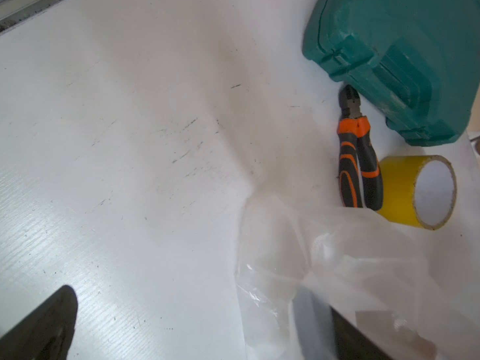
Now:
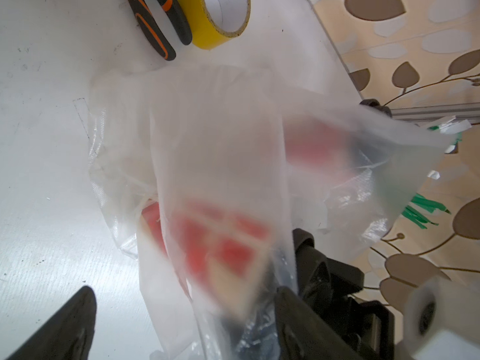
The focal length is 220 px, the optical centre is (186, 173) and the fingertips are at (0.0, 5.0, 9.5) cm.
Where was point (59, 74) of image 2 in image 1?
[269, 187]
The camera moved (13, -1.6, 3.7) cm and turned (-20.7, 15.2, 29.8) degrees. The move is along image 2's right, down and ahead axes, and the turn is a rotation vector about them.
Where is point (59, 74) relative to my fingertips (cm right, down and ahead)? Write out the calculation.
Same point in image 1: (269, 187)
Lens distortion: small
Corrected for the turn = (269, 187) rotated by (20.7, -15.2, -29.8) degrees = (188, 81)
Parallax in x = 188 - 59 = 129 px
Pixels from centre = 188 - 186 = 2 px
Depth = (focal length * move right - pixels from centre * move ahead) / parallax = (220 * 13 - 2 * 3.7) / 129 = (2860 - 7.4) / 129 = 2852.6 / 129 = 22.1 cm
Right of the camera: about -12.8 cm
Down from the camera: about -9.3 cm
Offset = (right, down, depth) - fingertips = (-12.8, -9.3, 22.1) - (0.0, 5.0, 9.5) = (-12.8, -14.3, 12.6) cm
Between the fingers? no
